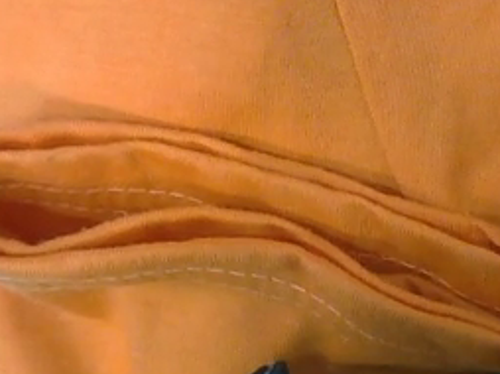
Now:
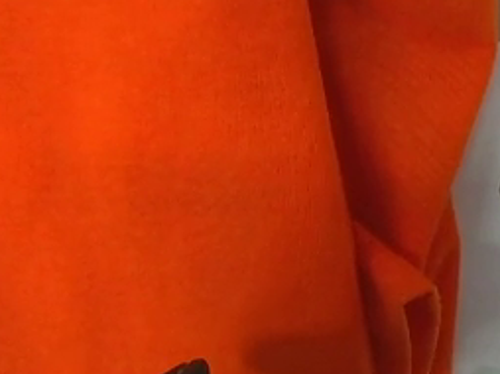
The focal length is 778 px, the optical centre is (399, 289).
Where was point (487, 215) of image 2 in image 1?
out of view
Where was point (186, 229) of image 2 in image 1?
out of view
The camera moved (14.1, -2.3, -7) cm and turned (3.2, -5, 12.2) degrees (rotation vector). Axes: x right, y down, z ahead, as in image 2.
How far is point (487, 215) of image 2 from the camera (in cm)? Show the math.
In image 1: out of view, so can't triangulate
Depth by eye ~ 17.0 cm
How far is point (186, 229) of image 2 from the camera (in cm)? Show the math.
In image 1: out of view, so can't triangulate
Depth by eye ~ 14.9 cm
